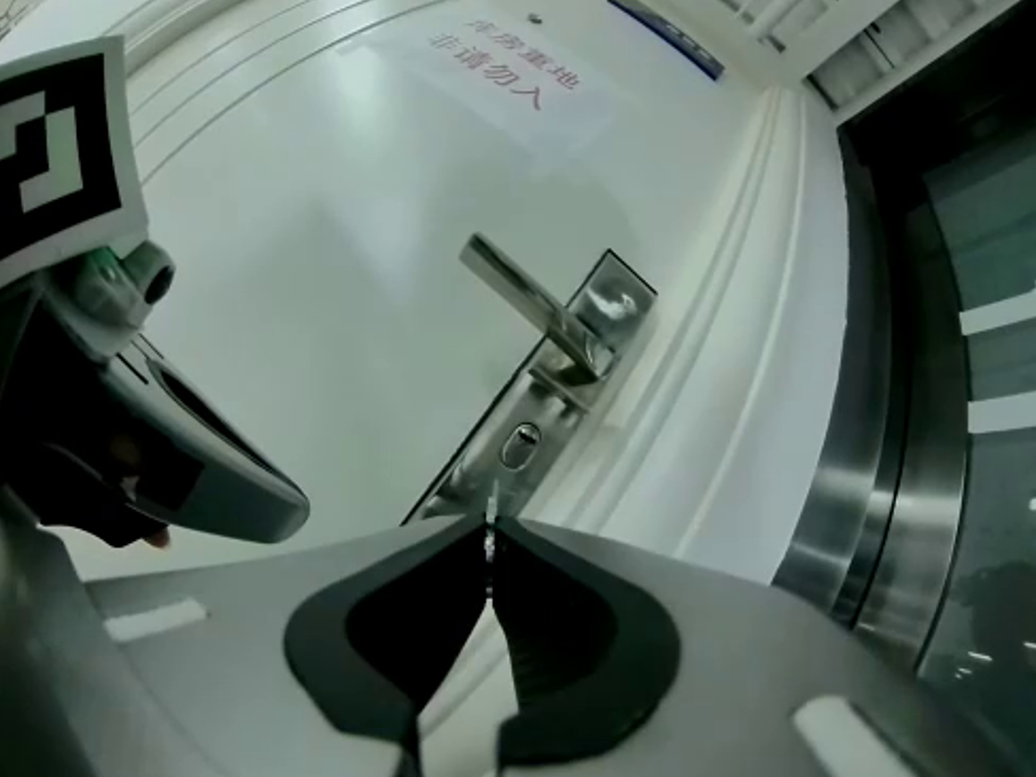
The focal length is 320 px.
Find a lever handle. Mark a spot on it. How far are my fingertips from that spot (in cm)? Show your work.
Where the fingertips would meet: at (488, 509), depth ≈ 10.7 cm
Lever handle: at (482, 255), depth ≈ 20.0 cm
Forward = object depth - fingertip depth = 20.0 - 10.7 = 9.3 cm
Right of the fingertips ≈ -0.9 cm
Down from the fingertips ≈ -11.9 cm
Distance = √(forward² + right² + down²) = √(9.3² + (-0.9)² + (-11.9)²) = 15.1 cm
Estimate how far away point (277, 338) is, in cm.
22.3
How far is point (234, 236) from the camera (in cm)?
22.0
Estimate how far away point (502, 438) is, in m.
0.244
